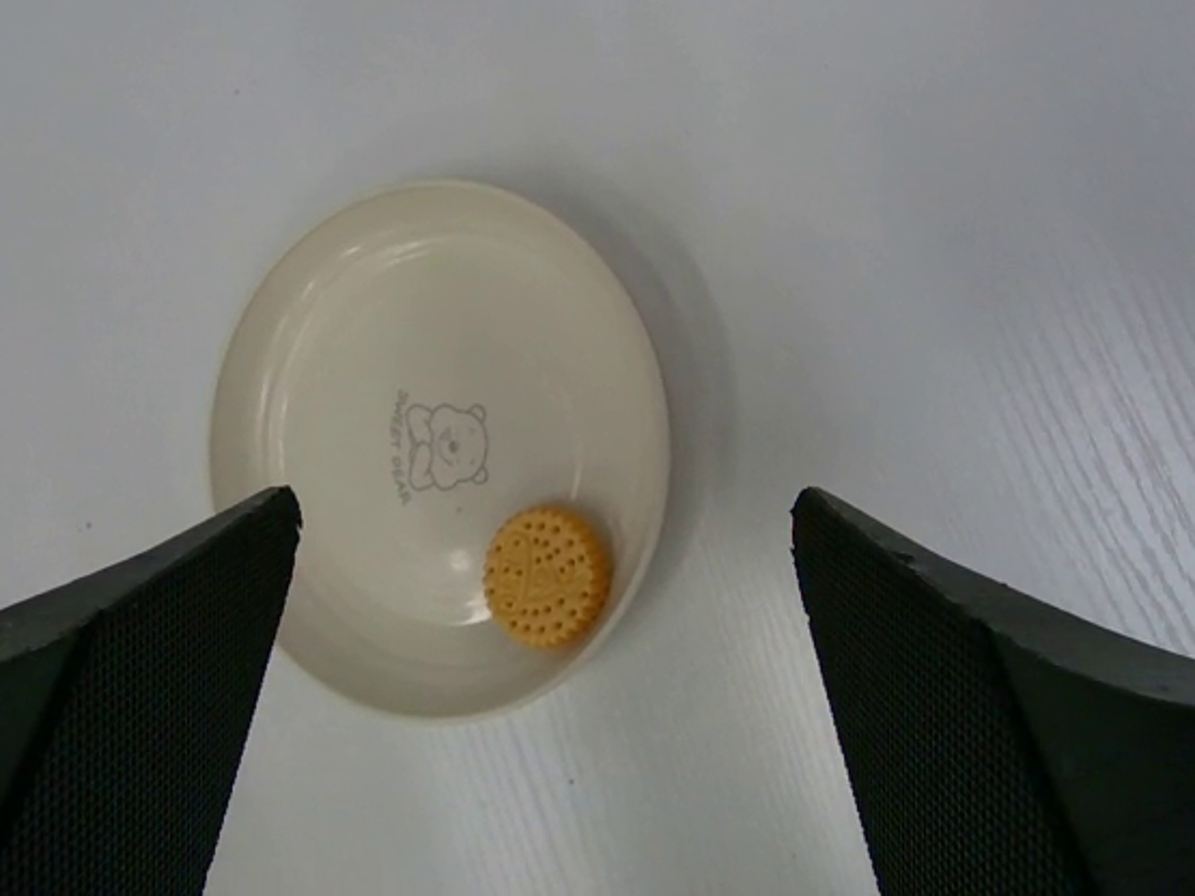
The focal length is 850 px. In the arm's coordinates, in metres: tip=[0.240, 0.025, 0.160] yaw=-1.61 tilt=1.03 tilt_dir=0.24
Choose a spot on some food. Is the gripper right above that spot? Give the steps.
Food: pixel (547, 567)
Where the gripper would land: (728, 485)
Error right in the picture ≈ -0.058 m
Error up in the picture ≈ -0.027 m
Picture right, in the arm's axes = (cos(yaw), sin(yaw)) = (cos(-1.61), sin(-1.61)) = (-0.039, -0.999)
Picture up, in the arm's axes = (-sin(yaw), cos(yaw)) = (0.999, -0.039)
Move = error right · picture right + error up · picture up = -0.058 · (-0.039, -0.999) + (-0.027) · (0.999, -0.039) = (-0.025, 0.059) m
Target = tip + move = (0.240, 0.025) + (-0.025, 0.059) = (0.215, 0.084) m
Distance to move = √((-0.025)² + 0.059²) = 0.064 m
Lined up (within 0.02 m)? 0.064 ≥ 0.02, so no
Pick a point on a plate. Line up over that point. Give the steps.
Plate: pixel (442, 369)
Where the gripper would land: (728, 485)
Error right in the picture ≈ -0.109 m
Error up in the picture ≈ 0.044 m
Picture right, in the arm's axes = (cos(yaw), sin(yaw)) = (cos(-1.61), sin(-1.61)) = (-0.039, -0.999)
Picture up, in the arm's axes = (-sin(yaw), cos(yaw)) = (0.999, -0.039)
Move = error right · picture right + error up · picture up = -0.109 · (-0.039, -0.999) + 0.044 · (0.999, -0.039) = (0.048, 0.107) m
Target = tip + move = (0.240, 0.025) + (0.048, 0.107) = (0.288, 0.132) m
Distance to move = √(0.048² + 0.107²) = 0.117 m
Already lined up (within 0.02 m)? 0.117 ≥ 0.02, so no
